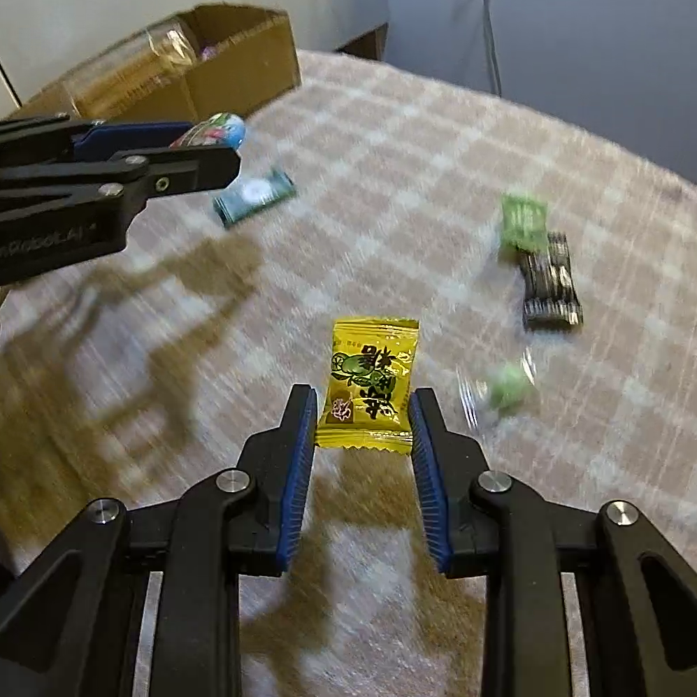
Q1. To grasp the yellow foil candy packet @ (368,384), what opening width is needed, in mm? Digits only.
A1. 23

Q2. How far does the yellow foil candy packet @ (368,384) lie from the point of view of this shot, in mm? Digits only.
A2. 120

